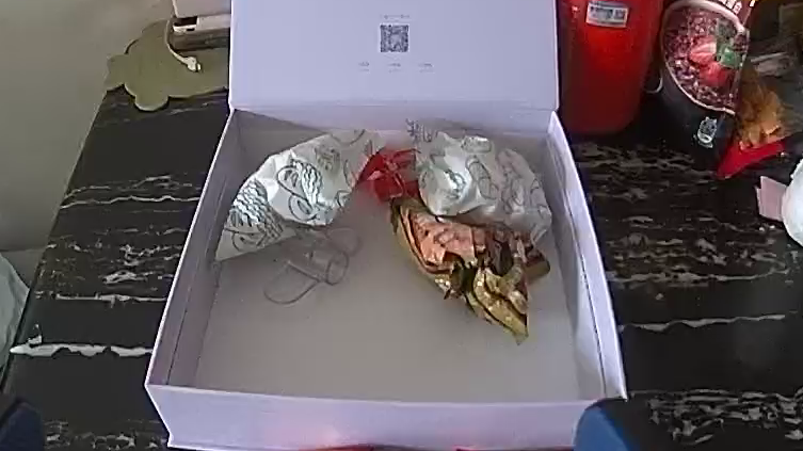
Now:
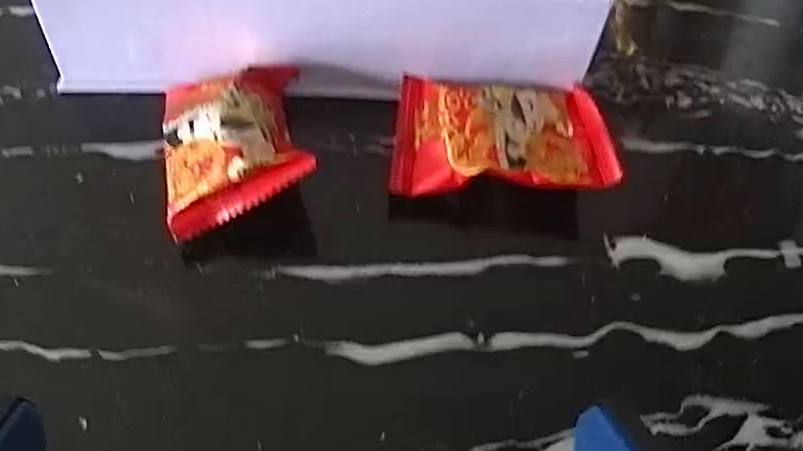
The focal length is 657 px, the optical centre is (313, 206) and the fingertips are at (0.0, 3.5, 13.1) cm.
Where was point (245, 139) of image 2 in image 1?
out of view
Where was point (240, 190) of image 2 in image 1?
out of view
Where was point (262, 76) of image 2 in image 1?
out of view
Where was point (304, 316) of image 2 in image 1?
out of view
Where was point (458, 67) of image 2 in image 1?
[501, 444]
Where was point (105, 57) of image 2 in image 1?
[210, 433]
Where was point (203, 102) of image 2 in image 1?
out of view
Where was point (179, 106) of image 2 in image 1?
out of view
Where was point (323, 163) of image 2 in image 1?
out of view
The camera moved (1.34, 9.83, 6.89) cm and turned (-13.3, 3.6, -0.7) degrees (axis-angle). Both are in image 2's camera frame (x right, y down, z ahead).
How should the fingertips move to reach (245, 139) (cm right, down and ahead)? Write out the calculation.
Match in image 1: out of view, so can't triangulate
Estimated depth ≈ 21.9 cm
Right of the camera = (x - centre x) · depth / focal length = (245 - 313) · 21.9 / 657 = -2.3 cm
Down from the camera = (y - centre y) · depth / focal length = (139 - 206) · 21.9 / 657 = -2.2 cm
From the fingertips = (right, down, depth) - fingertips = (-2.3, -2.2, 21.9) - (0.0, 3.5, 13.1) = (-2.3, -5.7, 8.8) cm
Between the fingers? no
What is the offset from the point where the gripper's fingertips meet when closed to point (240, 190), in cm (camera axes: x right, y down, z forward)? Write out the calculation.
Match in image 1: out of view, so can't triangulate
Estimated depth ≈ 21.3 cm
Right of the camera = (x - centre x) · depth / focal length = (240 - 313) · 21.3 / 657 = -2.4 cm
Down from the camera = (y - centre y) · depth / focal length = (190 - 206) · 21.3 / 657 = -0.5 cm
From the fingertips = (right, down, depth) - fingertips = (-2.4, -0.5, 21.3) - (0.0, 3.5, 13.1) = (-2.4, -4.0, 8.2) cm
Between the fingers? no
